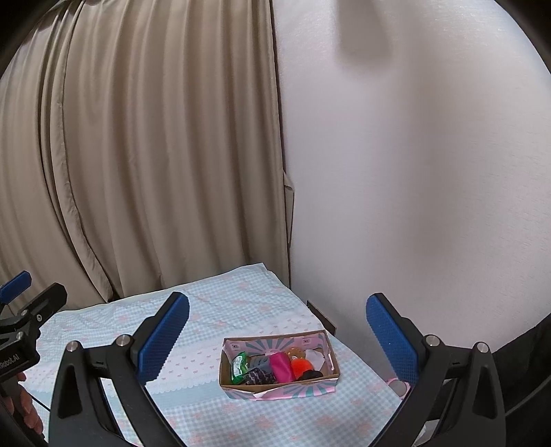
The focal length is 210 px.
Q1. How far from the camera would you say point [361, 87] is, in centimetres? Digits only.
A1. 48.3

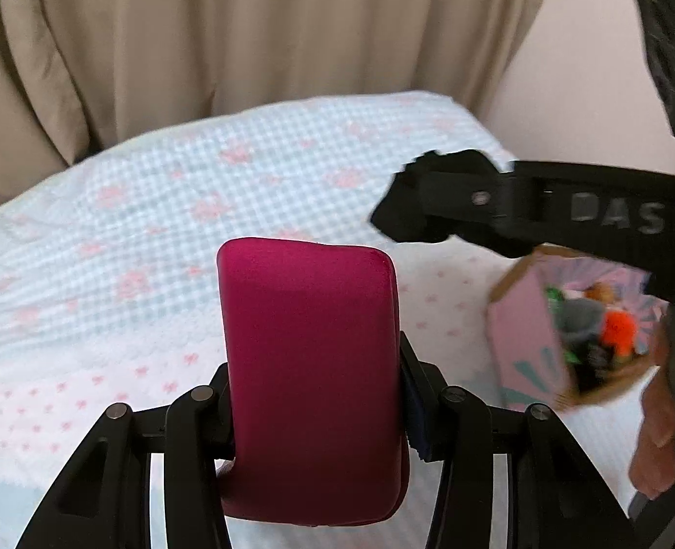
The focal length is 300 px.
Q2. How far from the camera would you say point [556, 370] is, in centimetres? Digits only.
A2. 21.7

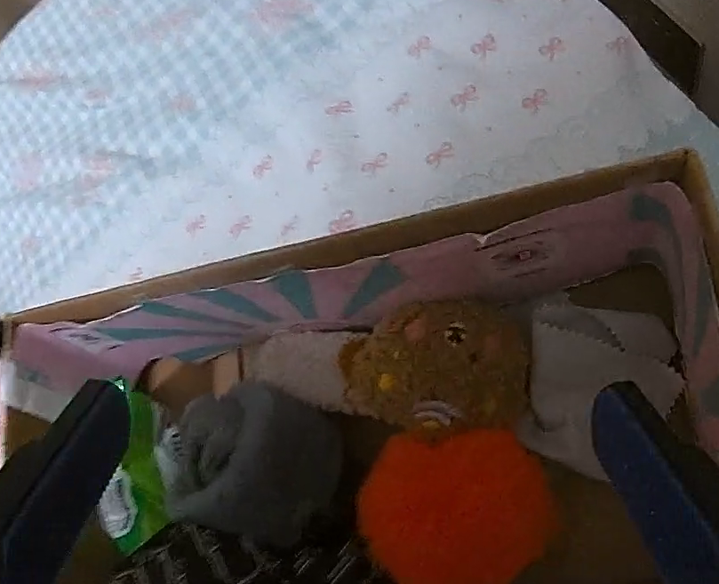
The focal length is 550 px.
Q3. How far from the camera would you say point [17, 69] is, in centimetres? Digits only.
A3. 45.4

